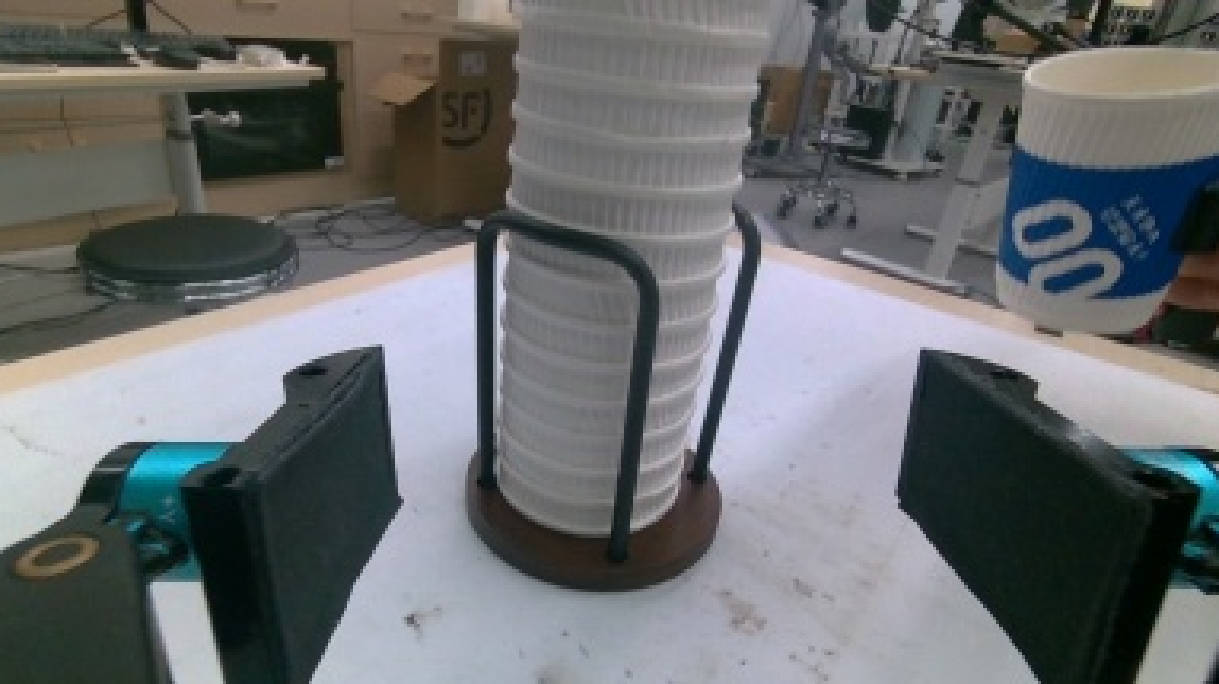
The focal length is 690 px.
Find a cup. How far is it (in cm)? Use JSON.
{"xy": [1141, 116], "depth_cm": 22.7}
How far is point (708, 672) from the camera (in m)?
0.23
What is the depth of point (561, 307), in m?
0.22
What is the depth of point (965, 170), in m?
2.45
